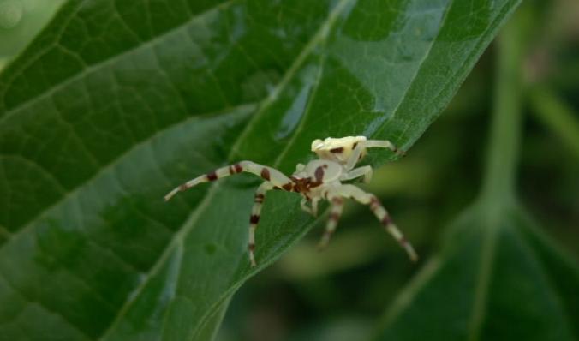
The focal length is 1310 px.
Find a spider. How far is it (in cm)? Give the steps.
Position in the image: (315, 184)
Opposite edges: (173, 189), (402, 153)
Size in pixels = √((402 - 173)² + (189 - 153)²) = 232 px
Physical size ≈ 1.6 cm
Depth = focal length × physical size / size in pixels = 1310 × 1.6 / 232 = 9.0 cm
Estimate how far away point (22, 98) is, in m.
0.090
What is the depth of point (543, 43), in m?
0.136
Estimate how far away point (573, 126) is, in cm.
12.3
